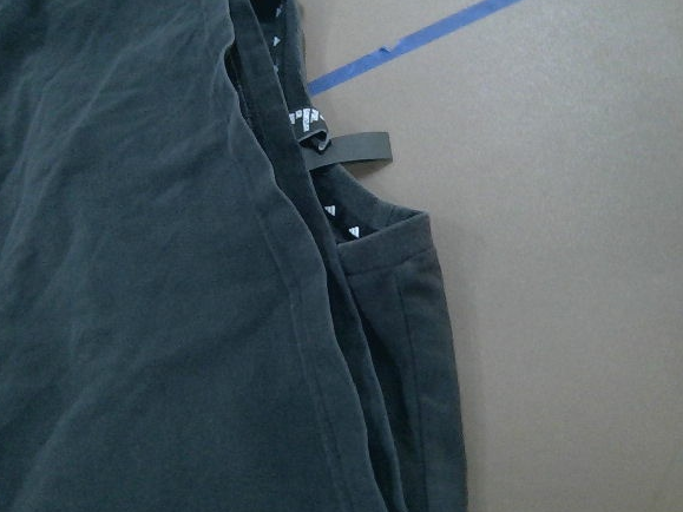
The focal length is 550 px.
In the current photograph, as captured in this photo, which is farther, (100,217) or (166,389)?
(100,217)

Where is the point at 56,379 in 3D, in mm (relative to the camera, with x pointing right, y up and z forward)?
(-146, -63, 280)

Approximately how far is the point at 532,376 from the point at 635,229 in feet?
0.23

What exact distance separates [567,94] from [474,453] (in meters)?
0.16

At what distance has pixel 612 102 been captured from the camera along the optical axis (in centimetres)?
23.0

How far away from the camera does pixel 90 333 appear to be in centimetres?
28.0

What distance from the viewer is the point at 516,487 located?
196 mm

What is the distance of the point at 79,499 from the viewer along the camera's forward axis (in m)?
0.24

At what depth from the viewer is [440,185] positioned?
24.6 cm

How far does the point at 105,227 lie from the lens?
299mm

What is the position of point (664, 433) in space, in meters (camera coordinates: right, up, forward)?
(0.110, -0.061, 0.185)

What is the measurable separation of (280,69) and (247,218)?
92 millimetres

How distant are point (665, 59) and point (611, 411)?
0.15 m

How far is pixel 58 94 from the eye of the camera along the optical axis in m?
0.35

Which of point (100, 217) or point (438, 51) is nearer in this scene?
point (438, 51)

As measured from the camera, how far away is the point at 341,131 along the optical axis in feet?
0.91

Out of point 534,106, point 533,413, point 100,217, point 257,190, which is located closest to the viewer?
point 533,413

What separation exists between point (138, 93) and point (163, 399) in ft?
0.59

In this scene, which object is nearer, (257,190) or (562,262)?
(562,262)

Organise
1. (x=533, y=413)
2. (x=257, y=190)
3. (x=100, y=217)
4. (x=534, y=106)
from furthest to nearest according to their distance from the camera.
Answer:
(x=100, y=217) > (x=257, y=190) > (x=534, y=106) > (x=533, y=413)

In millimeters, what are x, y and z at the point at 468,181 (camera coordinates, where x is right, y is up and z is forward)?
(57, 33, 242)

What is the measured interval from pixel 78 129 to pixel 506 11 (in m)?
0.25

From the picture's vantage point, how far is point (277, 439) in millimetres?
225
